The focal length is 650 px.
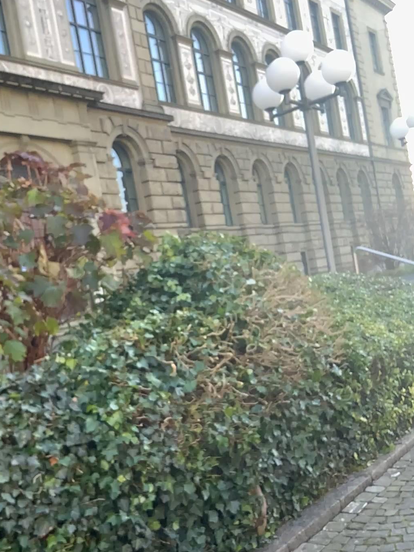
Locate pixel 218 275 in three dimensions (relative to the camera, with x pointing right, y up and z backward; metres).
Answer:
(0.08, 0.01, -4.44)

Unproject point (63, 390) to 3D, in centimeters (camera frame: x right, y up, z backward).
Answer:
(-69, -55, -307)

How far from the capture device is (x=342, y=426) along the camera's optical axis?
4.84 metres

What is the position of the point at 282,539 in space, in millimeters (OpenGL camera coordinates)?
(447, -1567, -3813)

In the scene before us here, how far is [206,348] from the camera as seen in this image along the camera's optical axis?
3746 millimetres

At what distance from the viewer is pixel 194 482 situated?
341cm

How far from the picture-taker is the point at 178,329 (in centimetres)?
369

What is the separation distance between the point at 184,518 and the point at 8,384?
46.2 inches

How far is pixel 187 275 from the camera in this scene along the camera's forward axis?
454 cm

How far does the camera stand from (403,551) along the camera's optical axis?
3.51 metres

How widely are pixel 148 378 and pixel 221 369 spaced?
24.2 inches

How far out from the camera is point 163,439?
3.27m

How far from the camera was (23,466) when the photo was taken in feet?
8.77

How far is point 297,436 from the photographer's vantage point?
4200mm
